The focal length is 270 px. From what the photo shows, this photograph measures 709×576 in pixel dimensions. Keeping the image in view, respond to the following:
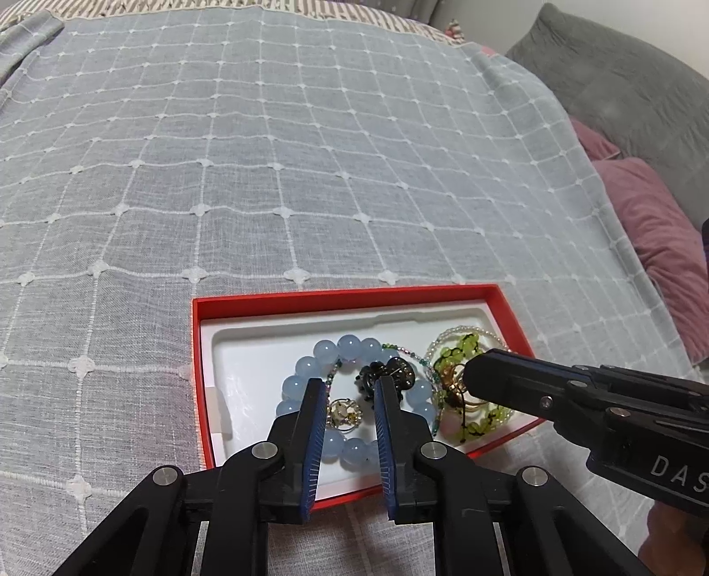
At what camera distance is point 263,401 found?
13.4cm

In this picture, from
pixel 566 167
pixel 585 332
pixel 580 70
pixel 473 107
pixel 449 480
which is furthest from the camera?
pixel 580 70

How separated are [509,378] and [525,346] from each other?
0.263ft

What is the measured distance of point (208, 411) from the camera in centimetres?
11.6

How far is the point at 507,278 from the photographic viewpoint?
12.12 inches

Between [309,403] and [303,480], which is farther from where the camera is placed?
[309,403]

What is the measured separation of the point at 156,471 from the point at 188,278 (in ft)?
0.520

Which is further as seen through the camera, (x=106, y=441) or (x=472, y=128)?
(x=472, y=128)

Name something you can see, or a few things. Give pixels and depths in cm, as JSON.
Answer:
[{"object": "checked bedspread", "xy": [266, 155], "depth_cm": 31.3}]

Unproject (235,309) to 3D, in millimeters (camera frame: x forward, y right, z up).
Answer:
(139, -54, -6)

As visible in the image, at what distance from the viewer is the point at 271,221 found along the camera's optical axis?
252 millimetres

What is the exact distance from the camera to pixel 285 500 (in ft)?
0.204

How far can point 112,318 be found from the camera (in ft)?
0.523

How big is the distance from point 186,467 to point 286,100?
0.493m

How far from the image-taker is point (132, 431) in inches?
5.06

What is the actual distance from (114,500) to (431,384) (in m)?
0.178

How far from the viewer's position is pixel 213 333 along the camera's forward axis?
13.6 cm

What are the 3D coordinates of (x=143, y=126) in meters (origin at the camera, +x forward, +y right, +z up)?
(0.294, -0.261, 0.211)
